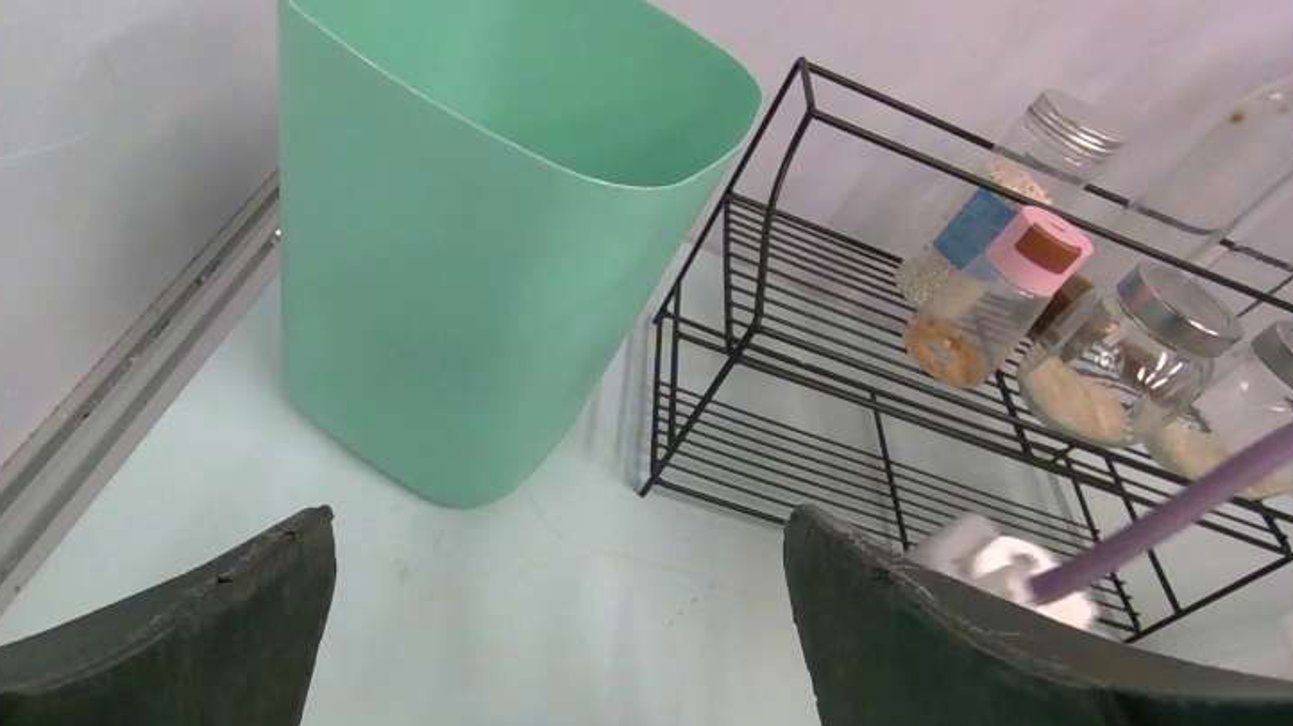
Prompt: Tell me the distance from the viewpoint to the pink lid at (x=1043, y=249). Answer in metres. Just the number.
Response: 0.439

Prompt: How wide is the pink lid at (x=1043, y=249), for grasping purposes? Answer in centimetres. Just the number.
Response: 4.6

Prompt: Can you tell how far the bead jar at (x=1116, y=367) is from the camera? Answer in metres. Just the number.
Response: 0.474

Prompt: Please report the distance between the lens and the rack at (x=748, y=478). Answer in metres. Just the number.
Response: 0.592

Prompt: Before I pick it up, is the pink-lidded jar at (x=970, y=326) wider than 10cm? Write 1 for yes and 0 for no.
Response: 0

